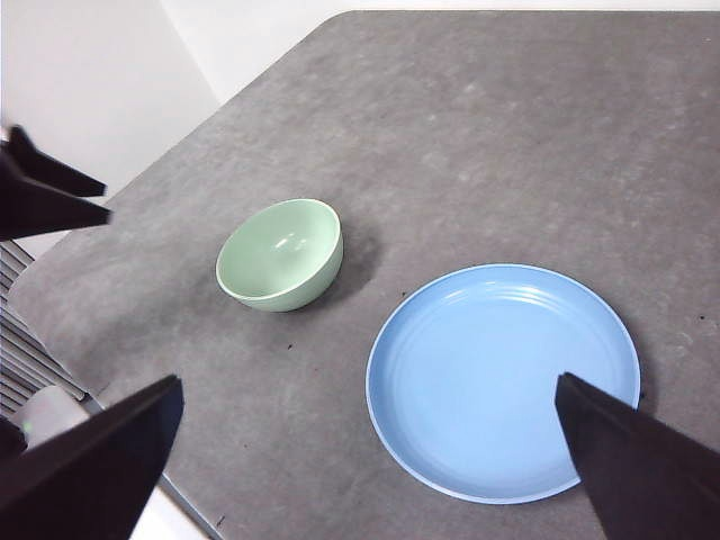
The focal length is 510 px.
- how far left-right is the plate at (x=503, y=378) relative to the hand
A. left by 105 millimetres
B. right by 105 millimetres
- B
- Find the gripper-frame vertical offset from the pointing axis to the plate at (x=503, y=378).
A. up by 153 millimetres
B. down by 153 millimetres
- B
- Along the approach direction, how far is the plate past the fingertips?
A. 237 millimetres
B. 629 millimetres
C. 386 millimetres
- A
